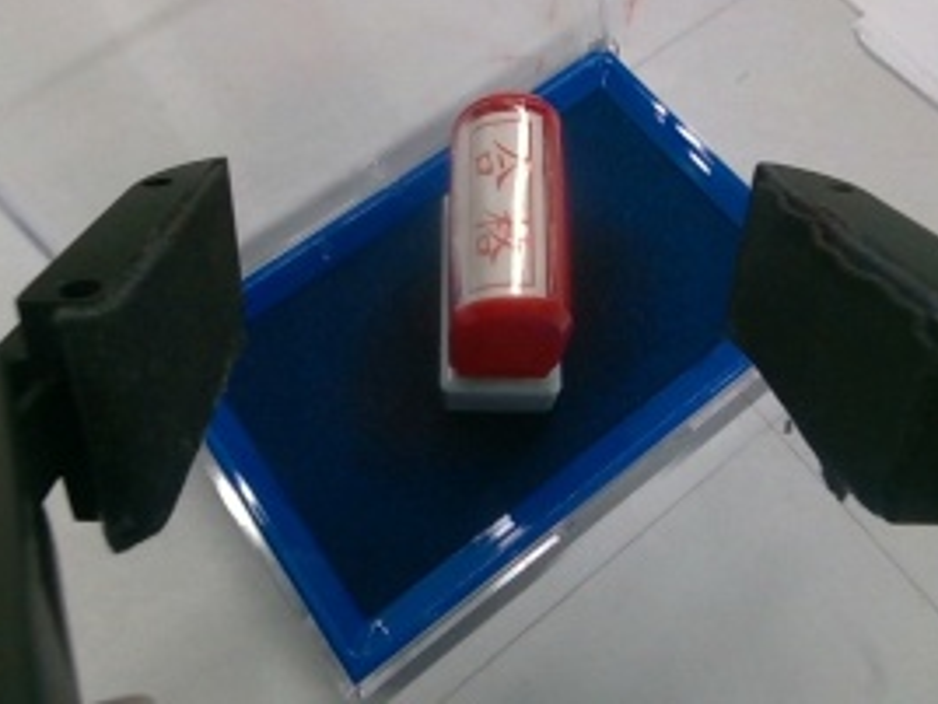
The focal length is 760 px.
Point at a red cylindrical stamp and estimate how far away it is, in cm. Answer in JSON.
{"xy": [505, 194], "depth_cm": 12.9}
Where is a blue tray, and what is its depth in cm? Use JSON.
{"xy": [404, 495], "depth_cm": 15.5}
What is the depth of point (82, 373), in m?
0.074
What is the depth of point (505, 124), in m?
0.134
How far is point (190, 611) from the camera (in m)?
0.161
